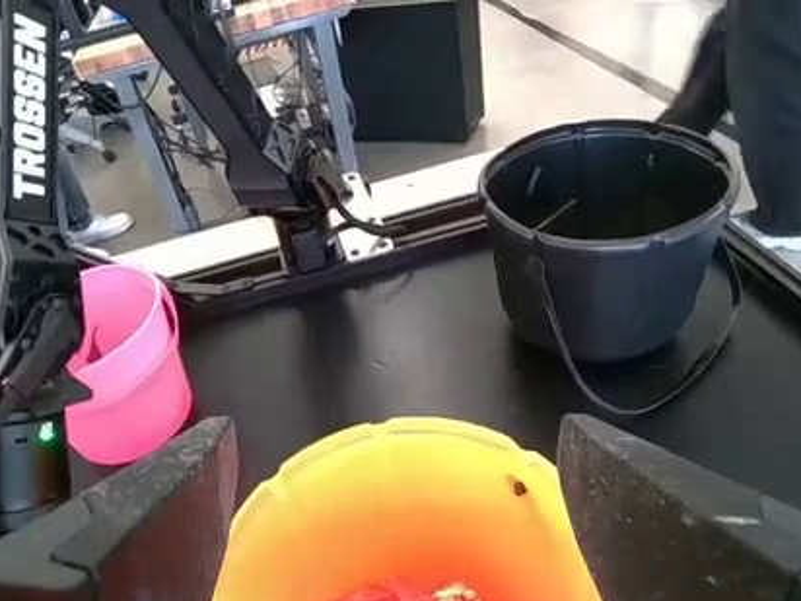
Which side of the photo is the pink bucket @ <125, 362> not on, right or left?
1: right 2: left
Answer: 1
Which direction, left or right, would you tug the pink bucket @ <125, 362> to get it nearer the middle of the image?
1: left 2: right
Answer: 2
